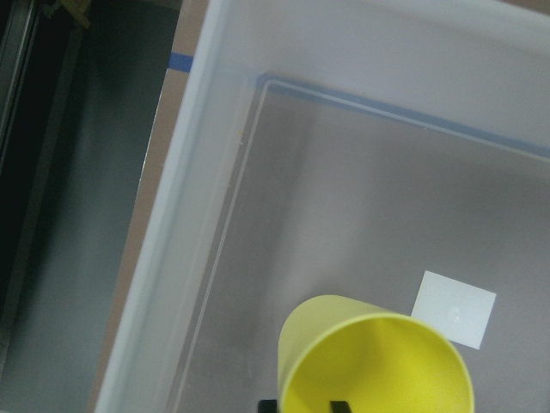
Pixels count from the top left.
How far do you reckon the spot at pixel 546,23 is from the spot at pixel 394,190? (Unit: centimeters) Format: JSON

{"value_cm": 11.6}

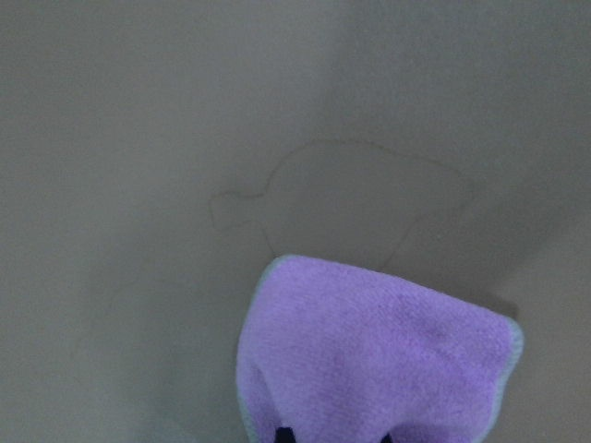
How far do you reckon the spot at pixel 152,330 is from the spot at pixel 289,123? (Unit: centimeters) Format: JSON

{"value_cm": 11.5}

